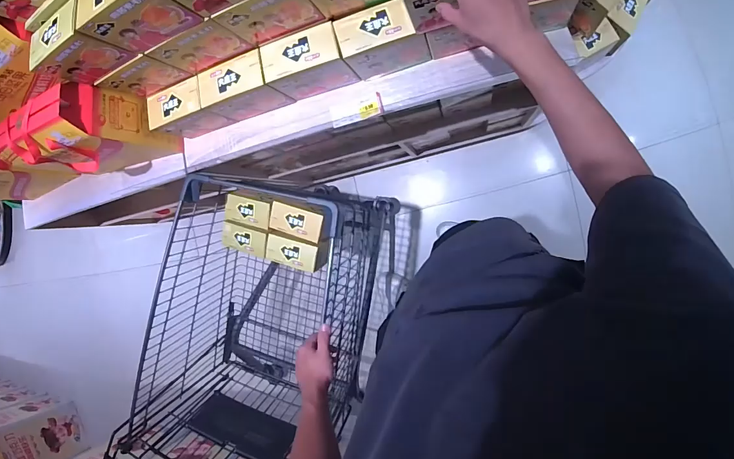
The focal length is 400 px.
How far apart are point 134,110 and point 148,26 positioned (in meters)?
0.253

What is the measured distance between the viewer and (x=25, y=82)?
46.7 cm

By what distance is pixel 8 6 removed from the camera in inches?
12.11

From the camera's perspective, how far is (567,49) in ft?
1.884

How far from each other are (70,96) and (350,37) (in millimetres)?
462

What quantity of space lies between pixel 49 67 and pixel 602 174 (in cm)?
72.5

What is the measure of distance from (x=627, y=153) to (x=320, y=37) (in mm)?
451

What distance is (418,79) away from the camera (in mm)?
648

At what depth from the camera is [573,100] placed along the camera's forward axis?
0.354m

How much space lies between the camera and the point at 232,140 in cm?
73.1

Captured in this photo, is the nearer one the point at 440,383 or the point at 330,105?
the point at 440,383

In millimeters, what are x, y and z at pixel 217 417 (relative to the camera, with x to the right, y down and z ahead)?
(-377, 513, 919)

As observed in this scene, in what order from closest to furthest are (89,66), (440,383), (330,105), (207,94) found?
(440,383) < (89,66) < (207,94) < (330,105)

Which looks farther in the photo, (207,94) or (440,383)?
(207,94)

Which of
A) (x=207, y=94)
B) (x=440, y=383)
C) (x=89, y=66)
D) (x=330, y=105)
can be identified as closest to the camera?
(x=440, y=383)

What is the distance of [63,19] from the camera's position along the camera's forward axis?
356 mm

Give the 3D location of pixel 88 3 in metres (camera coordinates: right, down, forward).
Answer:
(-0.347, -0.276, 0.345)

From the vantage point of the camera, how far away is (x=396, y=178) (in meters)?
1.459

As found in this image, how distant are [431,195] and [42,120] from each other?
131.8 cm

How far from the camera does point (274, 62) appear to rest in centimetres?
56.3

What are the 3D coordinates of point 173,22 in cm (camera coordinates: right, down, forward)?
(-25.0, -26.8, 42.2)

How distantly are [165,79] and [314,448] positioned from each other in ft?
2.084
